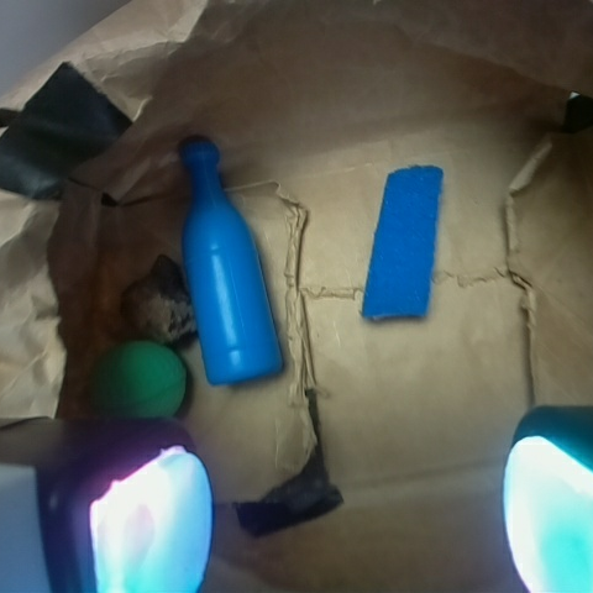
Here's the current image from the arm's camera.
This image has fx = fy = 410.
Relative to the blue bottle at x=225, y=285, is the brown paper at x=439, y=383 up or down in the image?
a. up
b. down
b. down
With the gripper camera view in mind, would the blue bottle at x=225, y=285 be narrower than 2 centimetres?
a. No
b. Yes
a. No
quick one: does the blue bottle at x=225, y=285 move right or left to get to the blue sponge at x=404, y=241?
a. right
b. left
a. right
Does the brown paper at x=439, y=383 need to be pushed right or left to be horizontally centred in the photo?
a. right
b. left
b. left
For the green ball at x=141, y=381 to end up horizontally centred in the image, which way sideways does it need to move?
a. right
b. left
a. right
Up or down in the image: which way must the blue sponge at x=404, y=241 move to reach the brown paper at x=439, y=383?
a. down
b. up
a. down
Determine whether the green ball at x=141, y=381 is down or up from the blue bottle at x=225, y=285 in the image.
a. down
b. up
a. down
With an aperture of 4.5 centimetres, is the gripper too narrow for the blue sponge at x=404, y=241?
a. No
b. Yes
a. No
